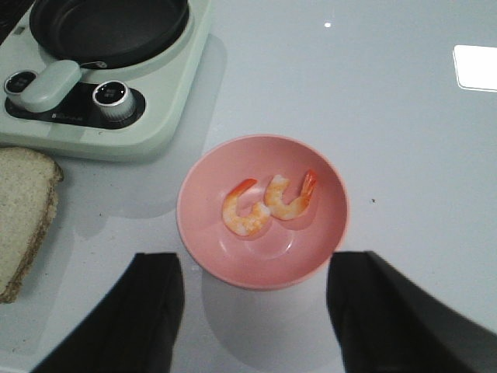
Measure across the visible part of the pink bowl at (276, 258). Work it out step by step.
True size ≈ 13.3 cm
Edge pixels: (177, 212), (347, 212)
Size in pixels = 347 − 177 = 170 px
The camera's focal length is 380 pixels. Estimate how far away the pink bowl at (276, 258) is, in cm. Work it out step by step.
Distance = focal length × true size ÷ size in pixels = 380 × 13.3 ÷ 170 = 29.7 cm
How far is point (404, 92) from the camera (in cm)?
42.9
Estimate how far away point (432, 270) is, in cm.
32.3
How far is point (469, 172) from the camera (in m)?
0.371
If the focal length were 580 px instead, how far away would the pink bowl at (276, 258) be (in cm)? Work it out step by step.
Distance = focal length × true size ÷ size in pixels = 580 × 13.3 ÷ 170 = 45.4 cm
